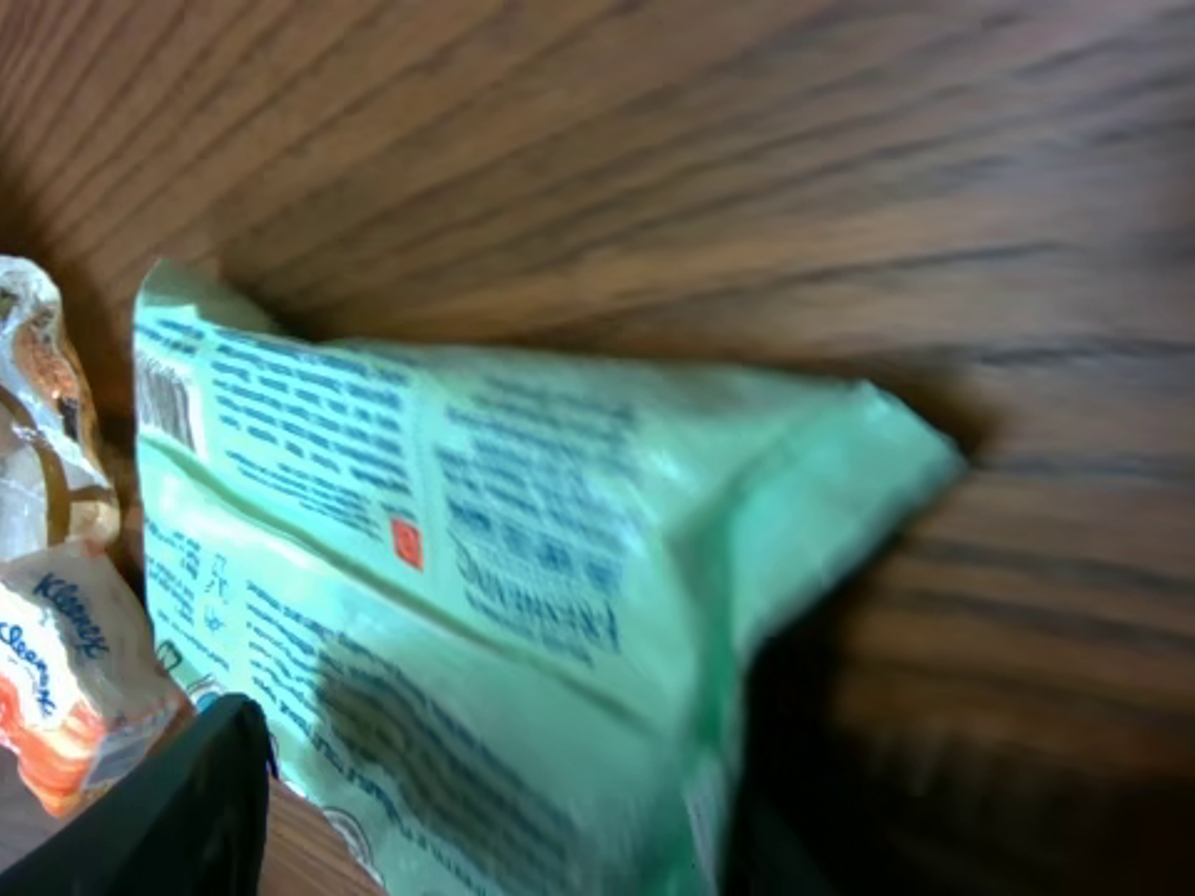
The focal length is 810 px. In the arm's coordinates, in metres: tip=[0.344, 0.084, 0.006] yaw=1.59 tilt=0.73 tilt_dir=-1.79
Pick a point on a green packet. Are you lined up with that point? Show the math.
Green packet: at (489, 543)
Spot straight below the gripper: (494, 740)
Offset right in the image ≈ 0.004 m
Offset up in the image ≈ 0.028 m
Image right, in the arm's axes = (cos(yaw), sin(yaw)) = (cos(1.59), sin(1.59)) = (-0.019, 1.000)
Image up, in the arm's axes = (-sin(yaw), cos(yaw)) = (-1.000, -0.019)
Move = offset right × image right + offset up × image up = 0.004 × (-0.019, 1.000) + 0.028 × (-1.000, -0.019) = (-0.028, 0.003) m
Target = tip + move = (0.344, 0.084) + (-0.028, 0.003) = (0.316, 0.087) m
Length of the move = √((-0.028)² + 0.003²) = 0.028 m
Lined up (within 0.02 m)? 0.028 ≥ 0.02, so no
